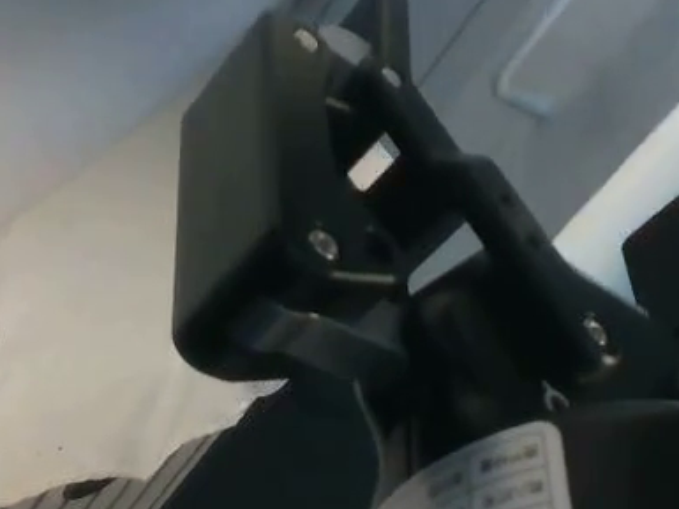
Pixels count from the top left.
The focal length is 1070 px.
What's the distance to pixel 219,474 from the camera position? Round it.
122 cm
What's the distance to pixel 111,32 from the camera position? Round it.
53 cm
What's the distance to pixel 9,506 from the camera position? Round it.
95 cm
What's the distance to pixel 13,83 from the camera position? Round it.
53 cm
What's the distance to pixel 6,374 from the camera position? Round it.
74 cm
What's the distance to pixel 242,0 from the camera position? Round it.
56 cm
